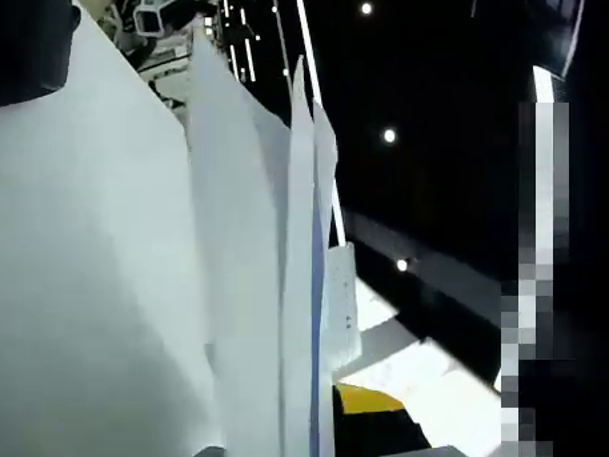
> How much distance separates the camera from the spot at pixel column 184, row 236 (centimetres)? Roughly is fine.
Approximately 42 centimetres.
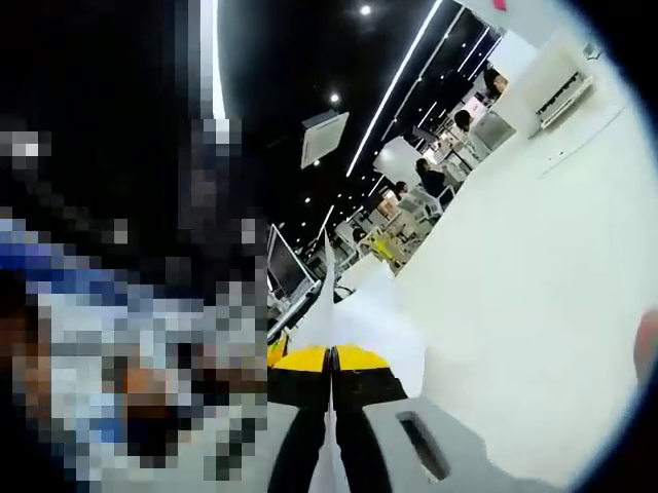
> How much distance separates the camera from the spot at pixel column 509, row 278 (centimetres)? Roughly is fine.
Approximately 17 centimetres.
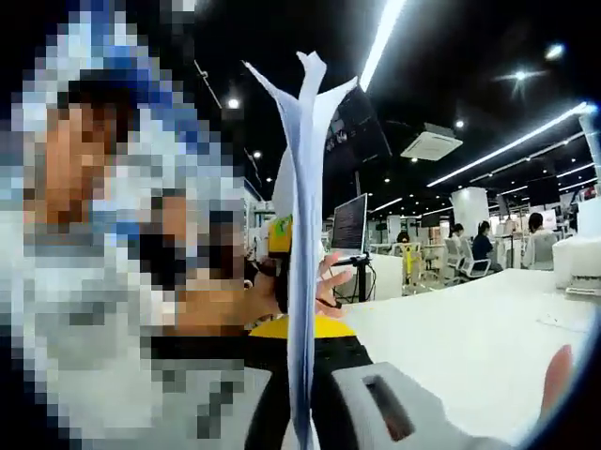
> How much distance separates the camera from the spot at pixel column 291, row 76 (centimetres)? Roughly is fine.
Approximately 191 centimetres.
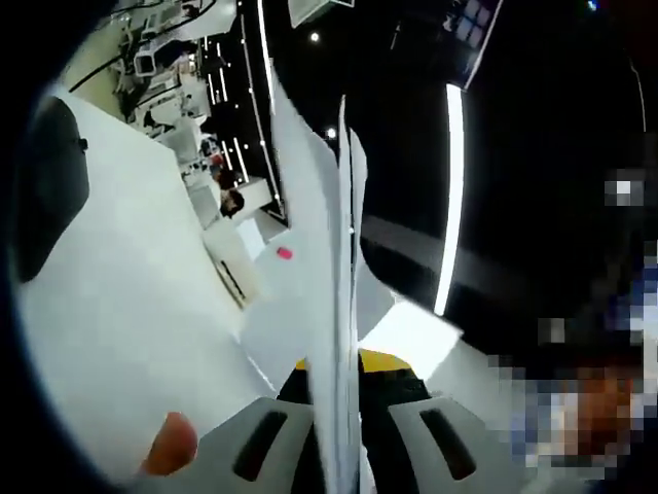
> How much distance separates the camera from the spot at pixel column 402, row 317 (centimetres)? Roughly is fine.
Approximately 325 centimetres.
